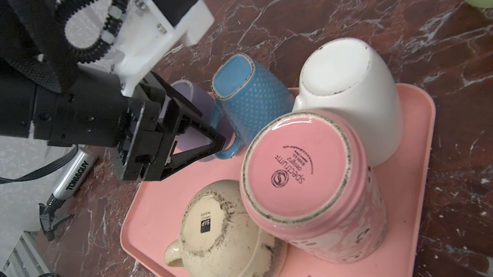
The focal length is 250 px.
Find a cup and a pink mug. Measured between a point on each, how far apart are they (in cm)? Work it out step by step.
Cup: pixel (346, 81), depth ≈ 18.0 cm
Pink mug: pixel (309, 190), depth ≈ 15.0 cm
Offset in the image plane ≈ 7.8 cm
Depth offset = 18.0 − 15.0 = 3.0 cm
Total distance = √(offset in the image plane² + depth offset²) = √(7.8² + 3.0²) = 8.4 cm
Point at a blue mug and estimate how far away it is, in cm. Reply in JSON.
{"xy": [253, 98], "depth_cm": 25.0}
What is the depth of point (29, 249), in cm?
59.7
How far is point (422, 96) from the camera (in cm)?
23.4
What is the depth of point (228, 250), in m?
0.198
